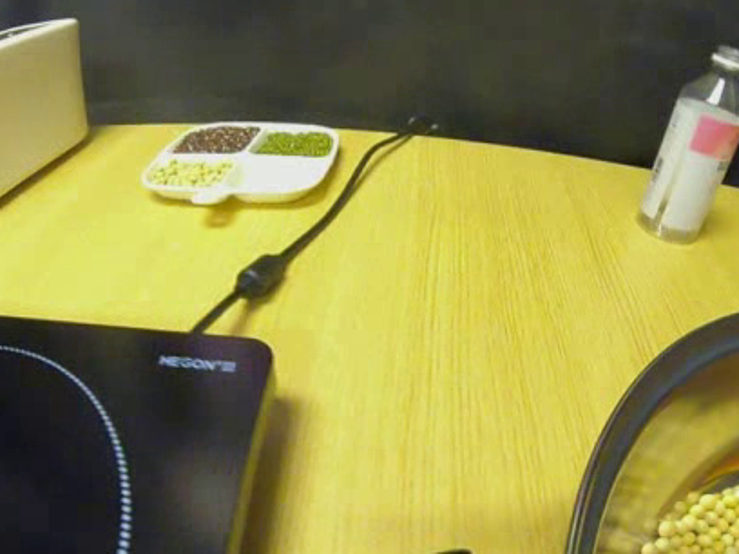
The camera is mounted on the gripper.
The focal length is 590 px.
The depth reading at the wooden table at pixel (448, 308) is 34.7 centimeters.
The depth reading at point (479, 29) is 52.8 centimeters.
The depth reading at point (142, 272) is 37.4 centimeters.
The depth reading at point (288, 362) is 30.3 centimeters.
